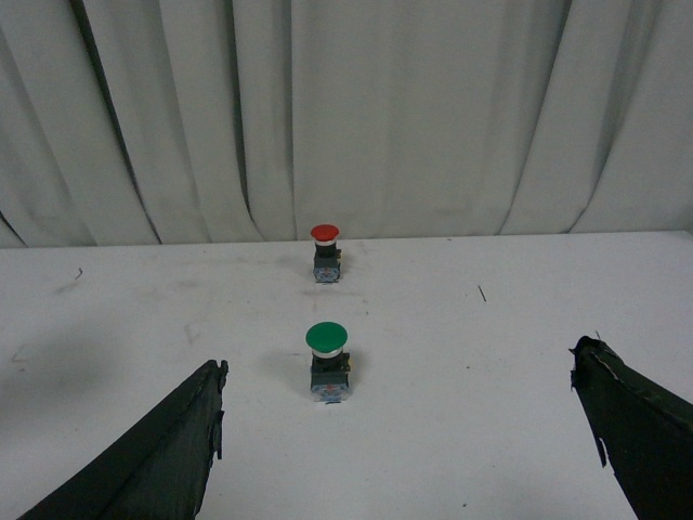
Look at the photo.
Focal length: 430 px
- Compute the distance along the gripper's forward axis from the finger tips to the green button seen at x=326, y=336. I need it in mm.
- 231 millimeters
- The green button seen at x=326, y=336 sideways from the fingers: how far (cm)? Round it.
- left 3 centimeters
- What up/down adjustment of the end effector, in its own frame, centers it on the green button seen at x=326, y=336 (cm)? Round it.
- down 18 centimeters
